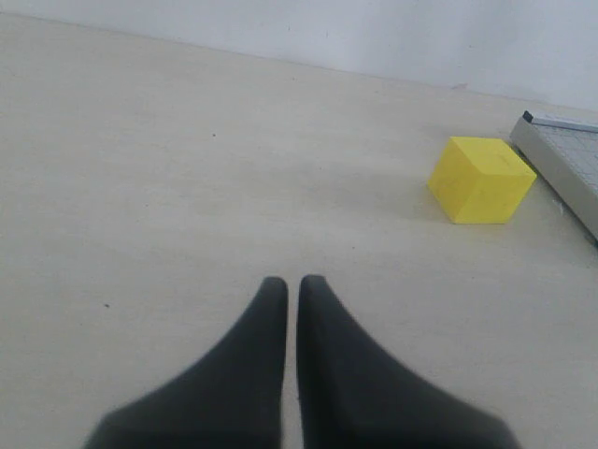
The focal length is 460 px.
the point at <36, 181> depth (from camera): 0.370 m.
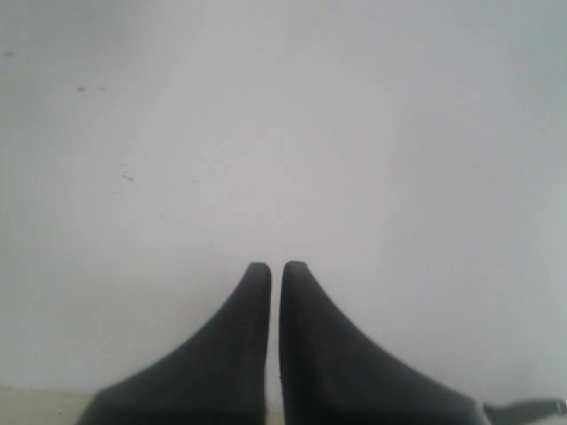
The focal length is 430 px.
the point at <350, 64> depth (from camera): 0.634 m.
